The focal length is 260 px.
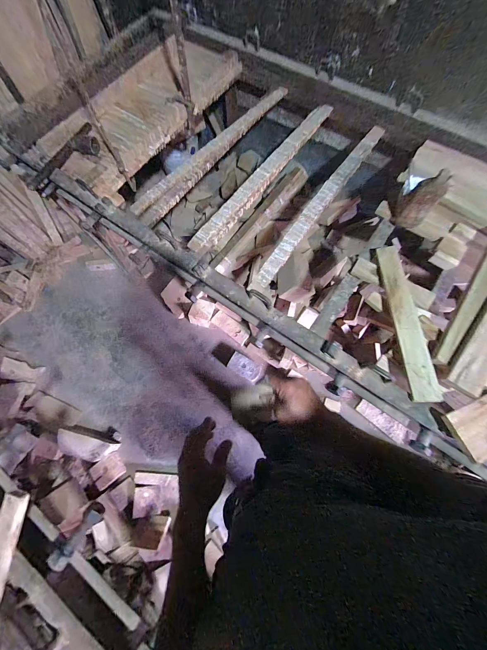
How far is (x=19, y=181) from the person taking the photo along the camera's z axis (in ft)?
5.05

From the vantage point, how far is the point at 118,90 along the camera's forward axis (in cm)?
115.6

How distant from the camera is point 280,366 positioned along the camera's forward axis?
4.772 ft

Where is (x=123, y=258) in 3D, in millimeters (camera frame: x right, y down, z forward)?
(-756, -415, 1654)

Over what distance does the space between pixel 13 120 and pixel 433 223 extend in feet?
5.80

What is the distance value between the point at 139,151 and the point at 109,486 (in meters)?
1.54

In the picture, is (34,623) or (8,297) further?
(8,297)

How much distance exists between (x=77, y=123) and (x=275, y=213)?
0.94m

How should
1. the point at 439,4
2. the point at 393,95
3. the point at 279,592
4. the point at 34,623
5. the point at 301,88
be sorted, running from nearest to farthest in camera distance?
the point at 279,592 → the point at 34,623 → the point at 439,4 → the point at 393,95 → the point at 301,88

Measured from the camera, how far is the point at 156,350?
1.57 m

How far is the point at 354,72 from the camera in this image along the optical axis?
3.462 feet

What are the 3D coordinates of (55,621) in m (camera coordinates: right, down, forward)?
(-0.425, 0.671, 0.595)

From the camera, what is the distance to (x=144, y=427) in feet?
4.73

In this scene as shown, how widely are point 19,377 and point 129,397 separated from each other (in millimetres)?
685

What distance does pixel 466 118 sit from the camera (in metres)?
0.93

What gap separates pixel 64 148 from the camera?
105.1cm

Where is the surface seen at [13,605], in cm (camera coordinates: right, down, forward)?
(-52.7, 64.4, 60.3)

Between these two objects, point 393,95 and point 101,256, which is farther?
point 101,256

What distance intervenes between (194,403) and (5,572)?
92.9 cm

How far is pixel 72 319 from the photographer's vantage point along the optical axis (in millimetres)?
1667

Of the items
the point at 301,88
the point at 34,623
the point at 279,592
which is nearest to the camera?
the point at 279,592

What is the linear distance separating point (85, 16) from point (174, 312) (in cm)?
157.7

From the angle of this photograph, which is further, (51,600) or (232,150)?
(232,150)
